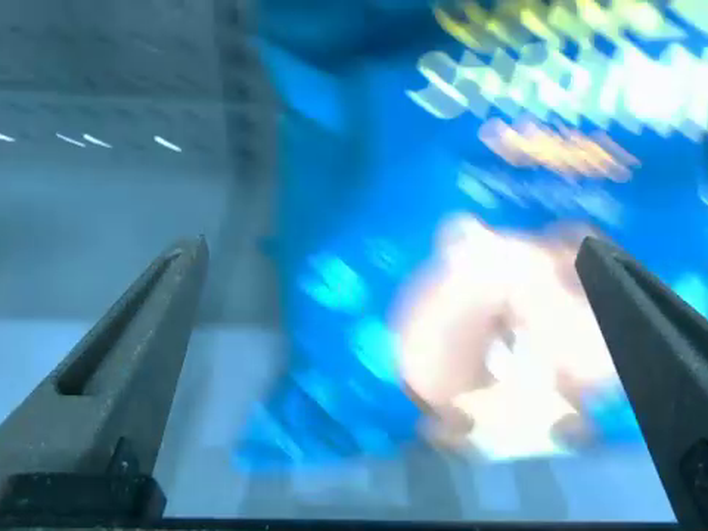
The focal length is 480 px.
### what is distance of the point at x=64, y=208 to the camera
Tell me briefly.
That's 37.1 cm.

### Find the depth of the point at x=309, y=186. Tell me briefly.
Estimated at 20.7 cm.

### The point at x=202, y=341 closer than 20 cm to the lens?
no

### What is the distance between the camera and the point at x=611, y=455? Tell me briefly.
Depth: 24.4 cm.

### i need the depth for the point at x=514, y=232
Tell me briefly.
Looks like 19.4 cm.

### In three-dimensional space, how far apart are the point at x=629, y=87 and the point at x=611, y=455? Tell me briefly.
It comes to 17.8 cm.

